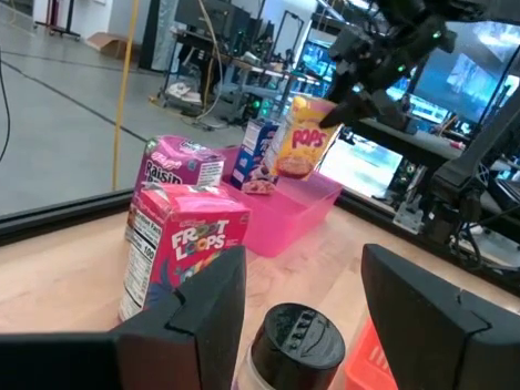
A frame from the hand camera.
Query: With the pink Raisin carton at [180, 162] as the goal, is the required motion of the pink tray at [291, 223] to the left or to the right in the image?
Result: left
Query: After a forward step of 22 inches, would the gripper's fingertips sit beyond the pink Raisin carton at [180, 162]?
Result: yes
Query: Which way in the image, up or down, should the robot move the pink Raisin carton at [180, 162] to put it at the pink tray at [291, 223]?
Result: down
